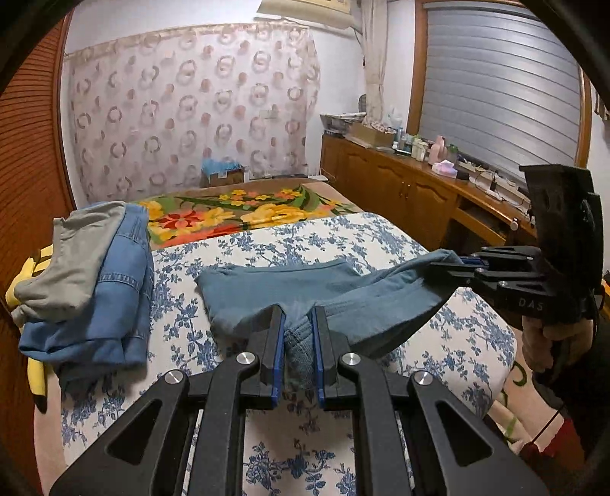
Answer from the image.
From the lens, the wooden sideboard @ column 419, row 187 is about 1.35 m away.
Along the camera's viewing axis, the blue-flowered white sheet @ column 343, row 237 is 0.47 m out.
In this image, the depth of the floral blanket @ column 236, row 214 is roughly 1.11 m.
